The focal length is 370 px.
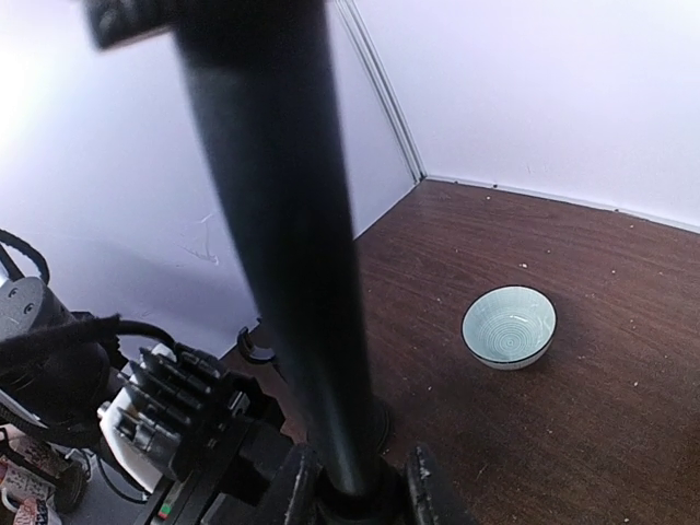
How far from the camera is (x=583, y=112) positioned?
1.577 ft

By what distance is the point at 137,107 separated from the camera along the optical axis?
0.513 meters

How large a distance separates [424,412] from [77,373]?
0.375 metres

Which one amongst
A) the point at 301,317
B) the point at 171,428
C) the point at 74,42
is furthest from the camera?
the point at 74,42

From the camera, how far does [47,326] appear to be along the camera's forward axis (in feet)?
0.403

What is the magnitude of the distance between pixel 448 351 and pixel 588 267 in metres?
0.240

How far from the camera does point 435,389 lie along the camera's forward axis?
17.11 inches

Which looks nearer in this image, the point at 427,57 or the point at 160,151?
the point at 160,151

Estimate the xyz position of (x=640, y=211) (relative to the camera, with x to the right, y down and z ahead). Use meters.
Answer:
(0.477, -0.081, 0.490)

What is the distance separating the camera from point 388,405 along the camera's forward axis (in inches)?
17.51

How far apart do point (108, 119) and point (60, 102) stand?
9.4 centimetres

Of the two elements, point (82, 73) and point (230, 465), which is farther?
point (82, 73)

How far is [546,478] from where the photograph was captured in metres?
0.292

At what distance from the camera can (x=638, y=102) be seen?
395mm

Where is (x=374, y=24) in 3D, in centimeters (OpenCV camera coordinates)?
(4.1, -50.1, 68.1)

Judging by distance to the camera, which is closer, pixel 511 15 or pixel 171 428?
pixel 171 428

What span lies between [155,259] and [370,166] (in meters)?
0.501

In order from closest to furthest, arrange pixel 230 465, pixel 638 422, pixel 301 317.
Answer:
pixel 301 317 < pixel 230 465 < pixel 638 422

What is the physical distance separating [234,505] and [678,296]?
0.524m

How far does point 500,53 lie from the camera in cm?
52.7

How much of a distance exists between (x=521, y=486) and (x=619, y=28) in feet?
1.897

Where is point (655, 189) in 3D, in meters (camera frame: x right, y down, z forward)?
(0.477, -0.112, 0.448)

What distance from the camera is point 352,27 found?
0.702 meters
